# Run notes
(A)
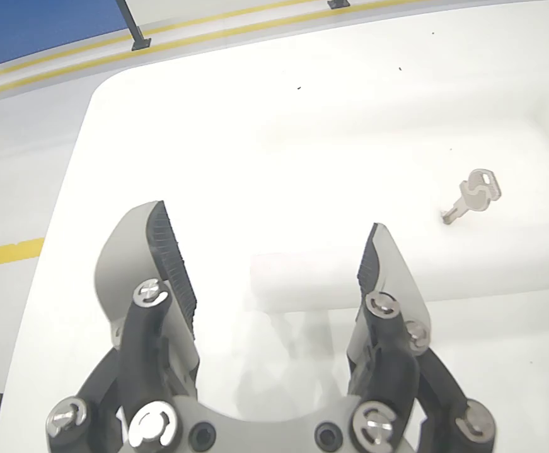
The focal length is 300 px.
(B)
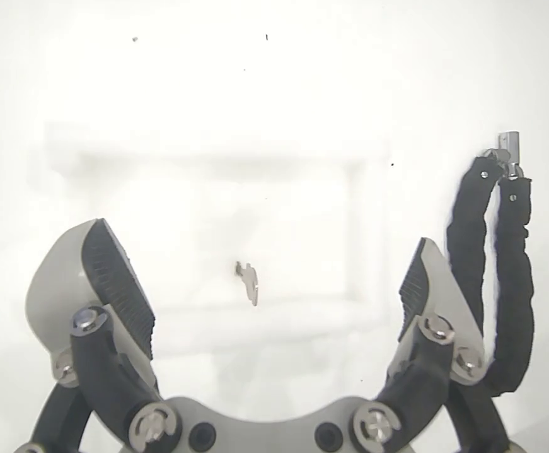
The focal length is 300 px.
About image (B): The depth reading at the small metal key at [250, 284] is 252 mm.
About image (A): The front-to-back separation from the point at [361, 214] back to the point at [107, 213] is 32 mm.
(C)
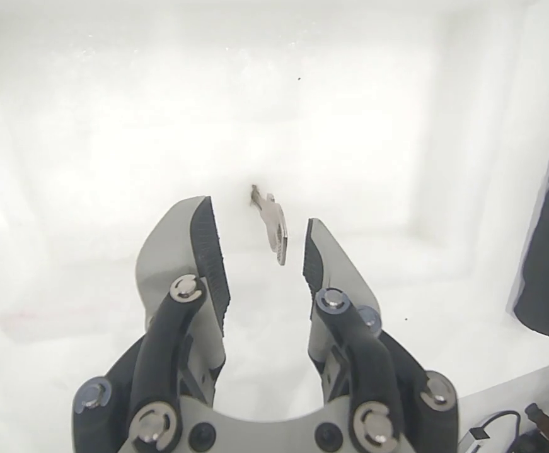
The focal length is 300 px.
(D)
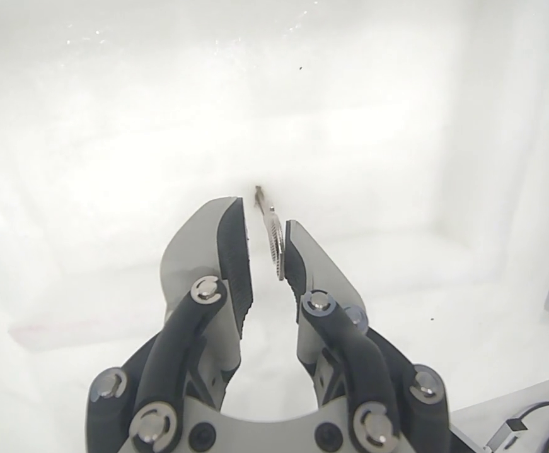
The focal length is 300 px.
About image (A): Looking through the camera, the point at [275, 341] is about 176 mm away.
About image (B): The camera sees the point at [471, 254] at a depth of 316 mm.
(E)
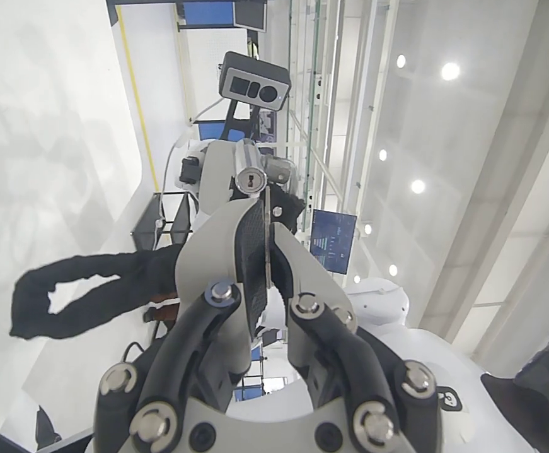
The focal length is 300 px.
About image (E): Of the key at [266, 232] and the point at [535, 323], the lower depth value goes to the key at [266, 232].
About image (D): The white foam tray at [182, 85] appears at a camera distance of 134 mm.
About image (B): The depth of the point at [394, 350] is 313 mm.
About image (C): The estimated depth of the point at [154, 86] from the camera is 136 mm.
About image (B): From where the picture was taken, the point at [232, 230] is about 247 mm away.
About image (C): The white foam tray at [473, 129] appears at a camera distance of 195 mm.
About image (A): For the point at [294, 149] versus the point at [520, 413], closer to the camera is the point at [520, 413].
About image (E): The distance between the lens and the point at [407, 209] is 4586 mm.
